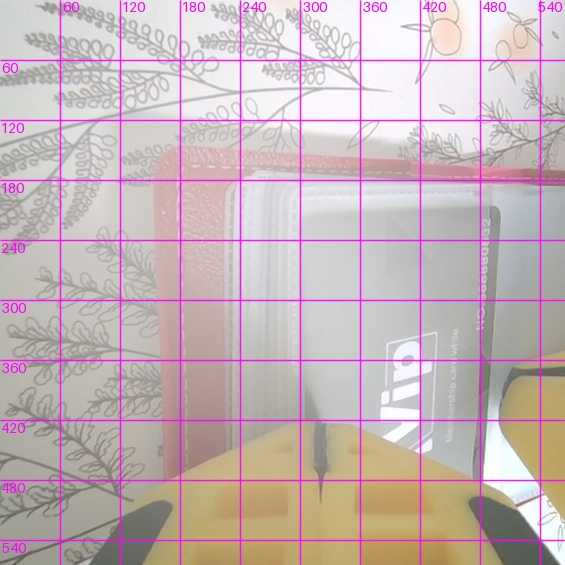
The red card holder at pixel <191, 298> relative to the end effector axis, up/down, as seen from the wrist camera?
up by 31 millimetres
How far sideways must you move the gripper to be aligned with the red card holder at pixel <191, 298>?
left by 23 millimetres
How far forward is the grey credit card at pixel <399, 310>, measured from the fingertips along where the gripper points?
17 millimetres
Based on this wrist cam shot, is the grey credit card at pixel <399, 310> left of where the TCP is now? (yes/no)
no
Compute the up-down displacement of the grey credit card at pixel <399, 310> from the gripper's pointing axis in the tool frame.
up by 21 millimetres
